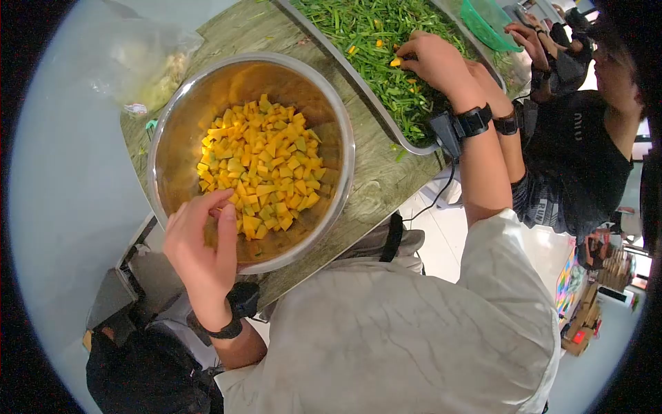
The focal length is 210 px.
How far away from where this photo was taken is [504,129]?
261 millimetres

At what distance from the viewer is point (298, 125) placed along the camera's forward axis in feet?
0.99

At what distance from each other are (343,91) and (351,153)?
6.77 inches

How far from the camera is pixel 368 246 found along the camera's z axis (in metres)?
0.43

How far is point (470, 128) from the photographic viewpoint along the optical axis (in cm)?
23.9

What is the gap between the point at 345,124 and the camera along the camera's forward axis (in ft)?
0.74

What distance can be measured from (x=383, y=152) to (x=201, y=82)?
36.8 centimetres

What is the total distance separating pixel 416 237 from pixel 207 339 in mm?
454

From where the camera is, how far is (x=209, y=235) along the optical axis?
0.644 feet

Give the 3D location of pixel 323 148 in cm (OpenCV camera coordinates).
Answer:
(-1.5, -8.3, 31.8)

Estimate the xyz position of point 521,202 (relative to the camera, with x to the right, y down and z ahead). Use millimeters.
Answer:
(402, 2, 319)

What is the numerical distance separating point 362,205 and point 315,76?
212 millimetres

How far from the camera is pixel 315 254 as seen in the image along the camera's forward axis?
344mm

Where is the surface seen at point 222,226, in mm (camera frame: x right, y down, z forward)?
(-118, 25, 203)

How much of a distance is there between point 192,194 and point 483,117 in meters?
0.46

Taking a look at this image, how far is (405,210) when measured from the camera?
1.15 m

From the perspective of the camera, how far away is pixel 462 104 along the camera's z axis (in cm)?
23.1
